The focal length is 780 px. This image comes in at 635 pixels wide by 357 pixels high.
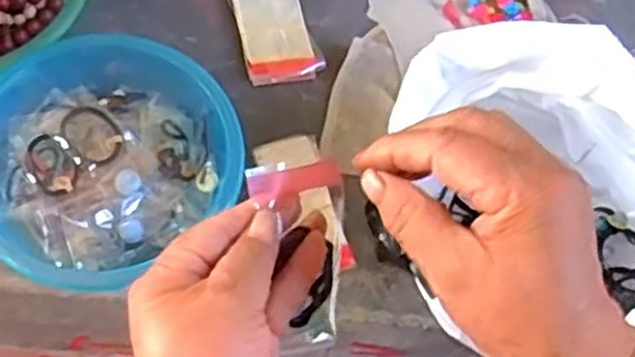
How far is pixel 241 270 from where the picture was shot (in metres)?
0.31

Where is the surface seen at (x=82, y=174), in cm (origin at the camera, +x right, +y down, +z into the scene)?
(-19.4, -0.4, 62.3)

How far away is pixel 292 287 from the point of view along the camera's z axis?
0.35 m

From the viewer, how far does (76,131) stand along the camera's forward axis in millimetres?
636

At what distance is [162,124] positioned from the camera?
2.192 feet

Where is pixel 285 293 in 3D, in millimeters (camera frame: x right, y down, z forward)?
(-15, 51, 350)

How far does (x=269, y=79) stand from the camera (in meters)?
0.75

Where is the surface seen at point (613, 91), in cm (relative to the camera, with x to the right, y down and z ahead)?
(21.9, -6.5, 62.4)

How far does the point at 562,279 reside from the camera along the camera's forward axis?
0.30 meters

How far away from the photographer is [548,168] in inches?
11.98

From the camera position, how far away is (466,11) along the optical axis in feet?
2.70

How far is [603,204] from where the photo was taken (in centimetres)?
74.8
